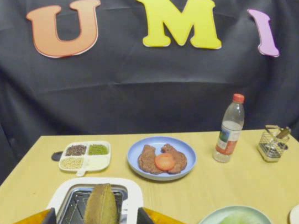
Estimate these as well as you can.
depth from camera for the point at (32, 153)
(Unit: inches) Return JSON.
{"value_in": 20.3}
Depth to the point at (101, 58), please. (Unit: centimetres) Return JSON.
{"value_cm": 69.4}
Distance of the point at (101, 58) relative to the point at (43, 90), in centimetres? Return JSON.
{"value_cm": 30.3}
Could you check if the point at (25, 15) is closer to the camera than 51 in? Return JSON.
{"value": true}
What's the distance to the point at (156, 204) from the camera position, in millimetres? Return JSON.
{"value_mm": 361}
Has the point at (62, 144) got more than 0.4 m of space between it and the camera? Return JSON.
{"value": true}
